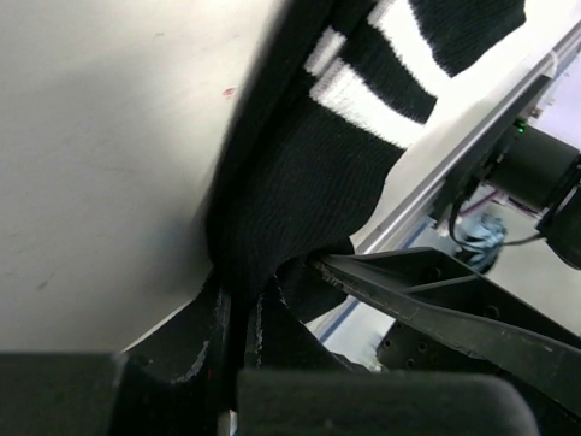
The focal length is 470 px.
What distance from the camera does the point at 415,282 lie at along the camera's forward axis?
0.205 metres

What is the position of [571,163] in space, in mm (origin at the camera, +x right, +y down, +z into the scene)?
(233, -45, 398)

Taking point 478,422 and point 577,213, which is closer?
point 478,422

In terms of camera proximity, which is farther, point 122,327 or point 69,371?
point 122,327

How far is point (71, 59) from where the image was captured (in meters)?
0.068

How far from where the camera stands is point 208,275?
0.465 feet

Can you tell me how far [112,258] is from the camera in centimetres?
10.3

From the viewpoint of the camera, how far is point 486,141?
0.395 meters

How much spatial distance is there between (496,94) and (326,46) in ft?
0.945

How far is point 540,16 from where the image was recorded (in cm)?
32.6

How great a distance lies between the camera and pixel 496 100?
37.4cm

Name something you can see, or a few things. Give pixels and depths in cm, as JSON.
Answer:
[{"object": "black sock", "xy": [331, 149], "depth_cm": 13.8}]

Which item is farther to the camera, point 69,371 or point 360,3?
point 360,3

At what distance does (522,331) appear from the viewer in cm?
16.1

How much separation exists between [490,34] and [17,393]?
0.154 metres

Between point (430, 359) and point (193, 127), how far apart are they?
161 mm

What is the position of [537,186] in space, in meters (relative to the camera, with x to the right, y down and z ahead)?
(0.209, -0.027, 0.409)

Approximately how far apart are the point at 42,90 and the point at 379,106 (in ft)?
0.317
